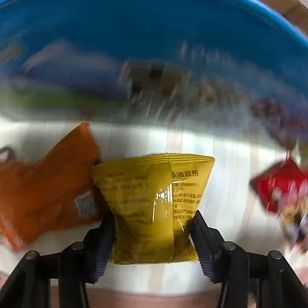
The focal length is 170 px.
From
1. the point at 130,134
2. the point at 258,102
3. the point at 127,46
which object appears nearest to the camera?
the point at 127,46

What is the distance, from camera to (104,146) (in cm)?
11.4

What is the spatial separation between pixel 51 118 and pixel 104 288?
0.470 feet

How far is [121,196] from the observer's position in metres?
0.10

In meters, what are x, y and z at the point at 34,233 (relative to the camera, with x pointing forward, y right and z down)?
(0.091, -0.092, 0.058)

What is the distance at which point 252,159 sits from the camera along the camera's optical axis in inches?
5.30

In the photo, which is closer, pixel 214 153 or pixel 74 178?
pixel 74 178

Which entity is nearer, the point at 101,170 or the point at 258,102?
the point at 258,102

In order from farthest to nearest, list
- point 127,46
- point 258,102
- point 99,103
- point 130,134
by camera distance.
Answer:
1. point 130,134
2. point 99,103
3. point 258,102
4. point 127,46

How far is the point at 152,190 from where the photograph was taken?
0.301 ft

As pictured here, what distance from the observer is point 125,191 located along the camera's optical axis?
94mm

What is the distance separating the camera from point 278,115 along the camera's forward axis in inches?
2.82

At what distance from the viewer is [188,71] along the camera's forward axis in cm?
5.4

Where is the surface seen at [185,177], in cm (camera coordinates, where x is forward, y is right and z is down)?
(9.5, 1.8, 1.3)

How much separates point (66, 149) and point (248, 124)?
124mm

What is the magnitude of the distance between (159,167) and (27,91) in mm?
86

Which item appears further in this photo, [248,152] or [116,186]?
[248,152]

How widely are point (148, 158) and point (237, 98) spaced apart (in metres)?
0.06

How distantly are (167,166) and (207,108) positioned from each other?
3.9 centimetres

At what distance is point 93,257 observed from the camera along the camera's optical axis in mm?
63

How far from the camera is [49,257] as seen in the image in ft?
0.20

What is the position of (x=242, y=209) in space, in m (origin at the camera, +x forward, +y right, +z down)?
(0.125, 0.078, 0.047)

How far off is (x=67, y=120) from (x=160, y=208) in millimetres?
91
